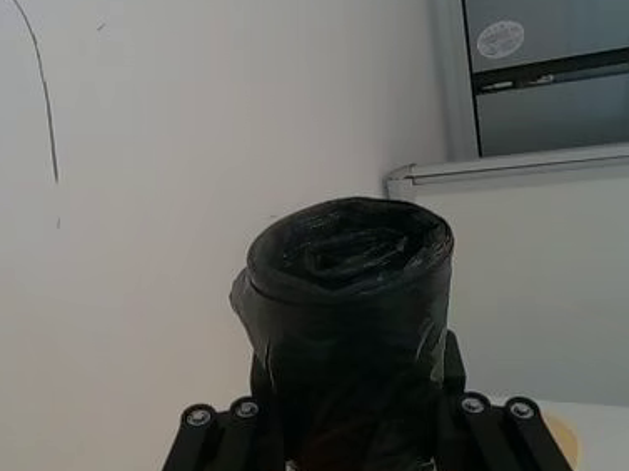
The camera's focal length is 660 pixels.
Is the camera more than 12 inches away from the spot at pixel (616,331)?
Yep
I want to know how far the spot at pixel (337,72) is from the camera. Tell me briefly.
Estimated at 24.8 inches.
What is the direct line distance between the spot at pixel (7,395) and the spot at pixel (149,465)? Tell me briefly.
5.1 inches
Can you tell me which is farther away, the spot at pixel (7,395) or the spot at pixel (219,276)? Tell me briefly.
The spot at pixel (219,276), I'd say.
